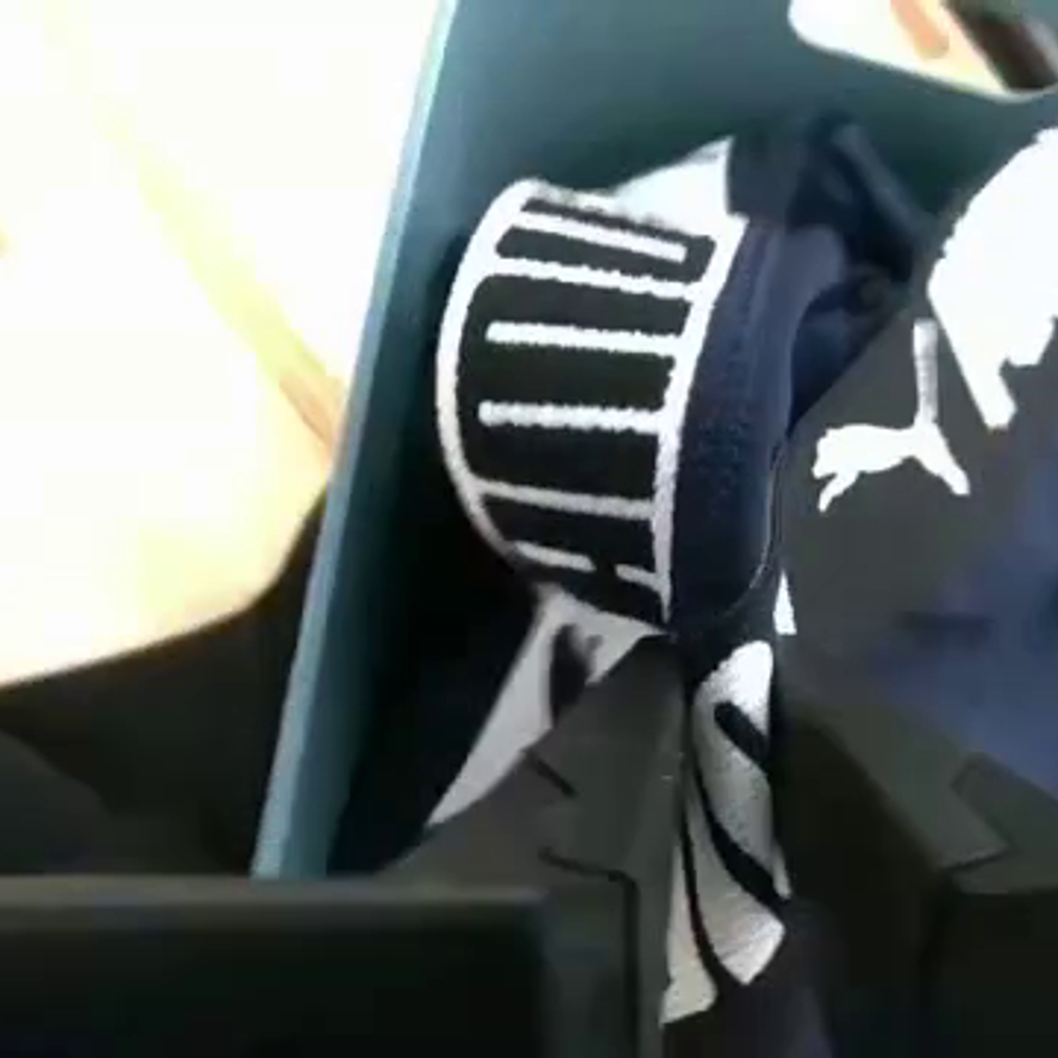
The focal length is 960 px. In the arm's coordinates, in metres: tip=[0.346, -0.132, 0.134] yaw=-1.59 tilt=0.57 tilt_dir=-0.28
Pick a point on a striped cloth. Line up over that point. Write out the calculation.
Striped cloth: pixel (595, 383)
Going straight down, the gripper lands at: (601, 701)
Error right in the image ≈ -0.019 m
Error up in the image ≈ 0.031 m
Image right, in the arm's axes = (cos(yaw), sin(yaw)) = (cos(-1.59), sin(-1.59)) = (-0.019, -1.000)
Image up, in the arm's axes = (-sin(yaw), cos(yaw)) = (1.000, -0.019)
Move = error right × image right + error up × image up = -0.019 × (-0.019, -1.000) + 0.031 × (1.000, -0.019) = (0.031, 0.018) m
Goal = tip + move = (0.346, -0.132) + (0.031, 0.018) = (0.377, -0.114) m
Distance to move = √(0.031² + 0.018²) = 0.036 m
Lined up to begin with (within 0.02 m)? 0.036 ≥ 0.02, so no
